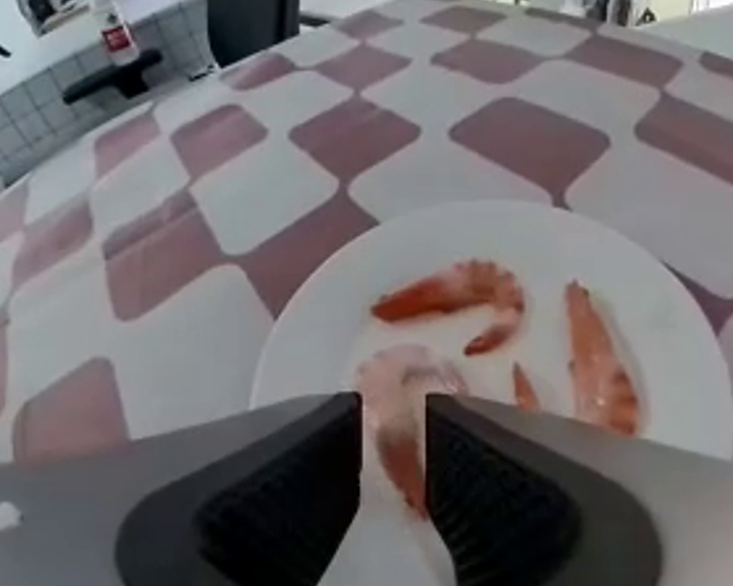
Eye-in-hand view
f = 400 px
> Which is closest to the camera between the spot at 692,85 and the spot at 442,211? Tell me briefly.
Going with the spot at 442,211.
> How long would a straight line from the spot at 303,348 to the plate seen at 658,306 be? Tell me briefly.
They're about 12.5 centimeters apart.
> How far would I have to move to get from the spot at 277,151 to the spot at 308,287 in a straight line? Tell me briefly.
Around 12.7 centimeters.
